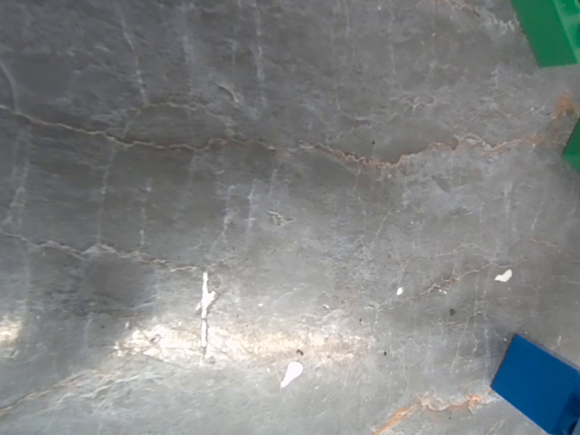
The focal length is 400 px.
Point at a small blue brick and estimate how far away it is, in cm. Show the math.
Pixel: (550, 388)
Edges: (532, 420), (566, 360)
Apparent size = √((566 − 532)² + (420 − 360)²) = 69 px
Actual size ≈ 3.3 cm
Distance from the camera = focal length × actual size / apparent size = 400 × 3.3 / 69 = 19.1 cm
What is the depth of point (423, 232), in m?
0.17
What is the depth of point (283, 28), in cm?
12.8
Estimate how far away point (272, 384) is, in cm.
15.7
